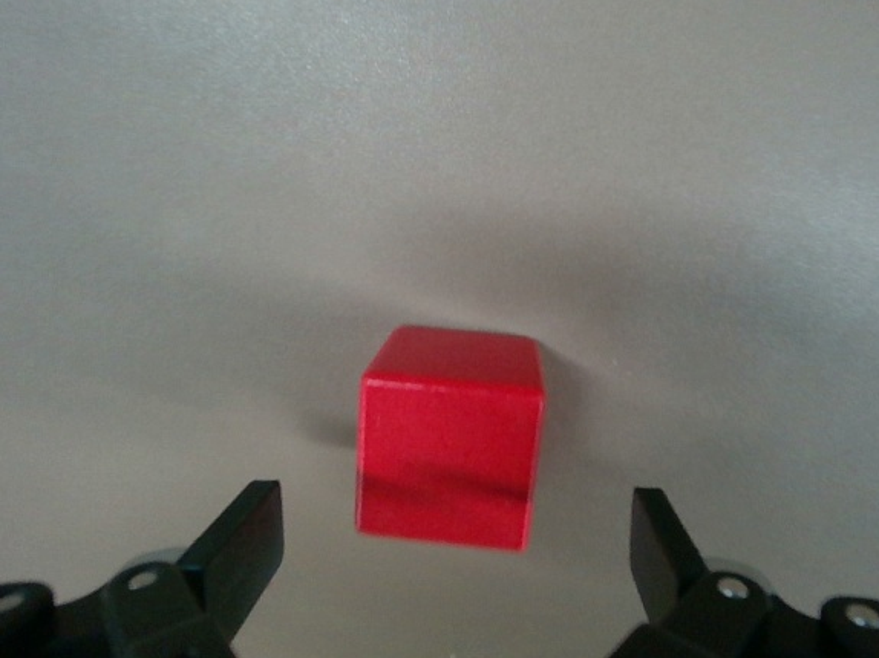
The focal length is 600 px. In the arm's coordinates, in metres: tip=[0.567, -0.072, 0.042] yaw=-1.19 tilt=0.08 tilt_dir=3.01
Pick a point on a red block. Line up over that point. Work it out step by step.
Red block: at (447, 438)
Going straight down, the gripper lands at: (457, 521)
Gap right in the picture ≈ -0.002 m
Gap up in the picture ≈ 0.025 m
Picture right, in the arm's axes = (cos(yaw), sin(yaw)) = (cos(-1.19), sin(-1.19)) = (0.372, -0.928)
Picture up, in the arm's axes = (-sin(yaw), cos(yaw)) = (0.928, 0.372)
Move = gap right × picture right + gap up × picture up = -0.002 × (0.372, -0.928) + 0.025 × (0.928, 0.372) = (0.022, 0.011) m
Goal = tip + move = (0.567, -0.072) + (0.022, 0.011) = (0.589, -0.061) m
Length of the move = √(0.022² + 0.011²) = 0.025 m
Lined up already (within 0.02 m)? 0.025 ≥ 0.02, so no
